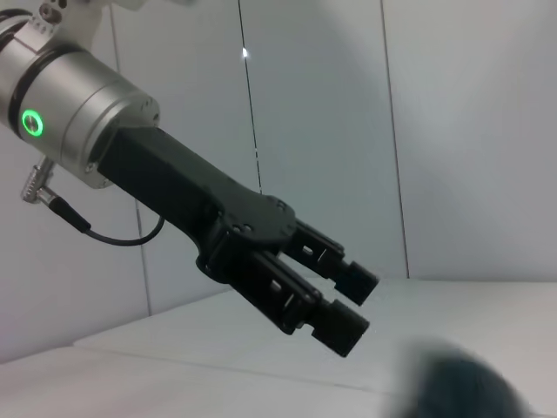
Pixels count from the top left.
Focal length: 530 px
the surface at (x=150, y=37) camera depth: 111 cm
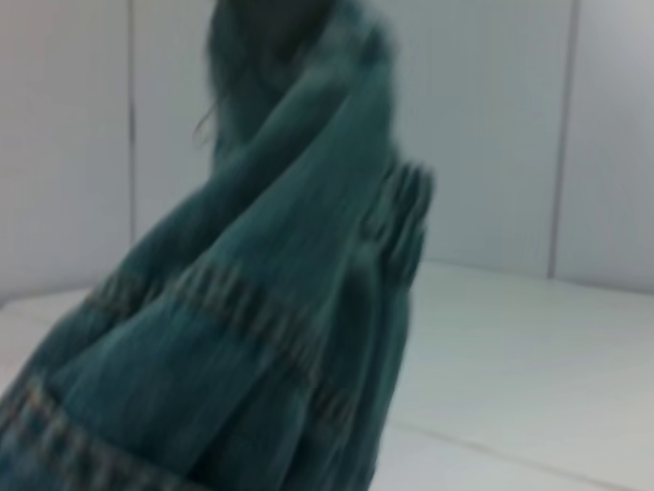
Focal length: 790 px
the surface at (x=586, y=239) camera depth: 101 cm
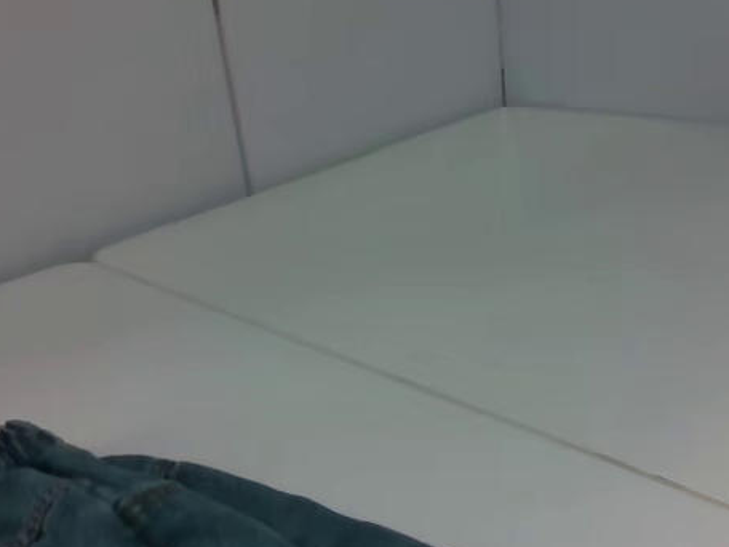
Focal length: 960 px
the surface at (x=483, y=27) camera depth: 114 cm
